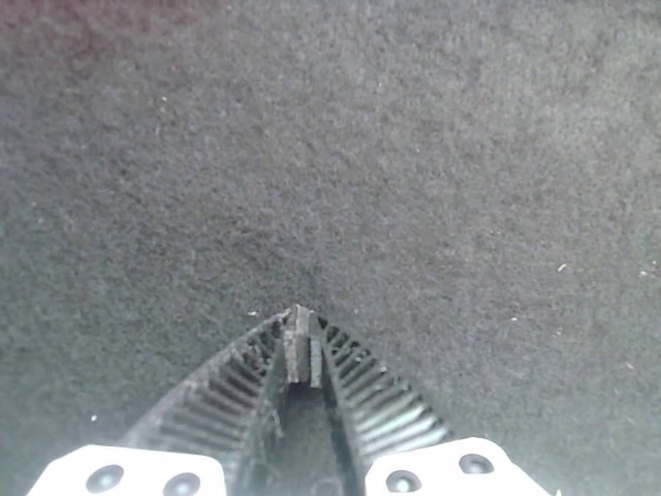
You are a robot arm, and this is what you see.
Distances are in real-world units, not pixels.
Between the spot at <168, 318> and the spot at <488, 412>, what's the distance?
around 90 mm
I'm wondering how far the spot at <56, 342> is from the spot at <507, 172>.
around 128 mm
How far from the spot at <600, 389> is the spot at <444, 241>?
around 61 mm
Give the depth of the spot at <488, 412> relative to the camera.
around 129 mm
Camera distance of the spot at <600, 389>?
around 131 mm
